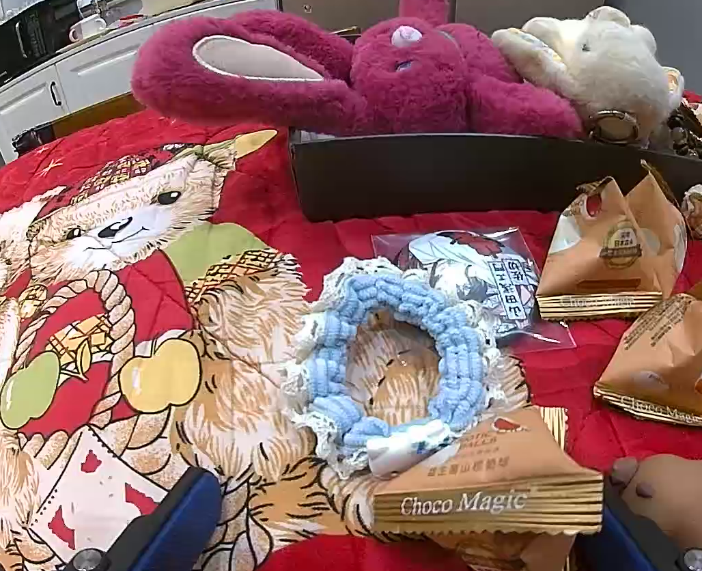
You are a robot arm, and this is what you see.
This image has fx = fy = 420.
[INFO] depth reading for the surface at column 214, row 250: 177 millimeters
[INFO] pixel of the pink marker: Pink marker not found
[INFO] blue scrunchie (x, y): column 393, row 354
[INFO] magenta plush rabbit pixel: column 373, row 67
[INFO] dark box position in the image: column 434, row 183
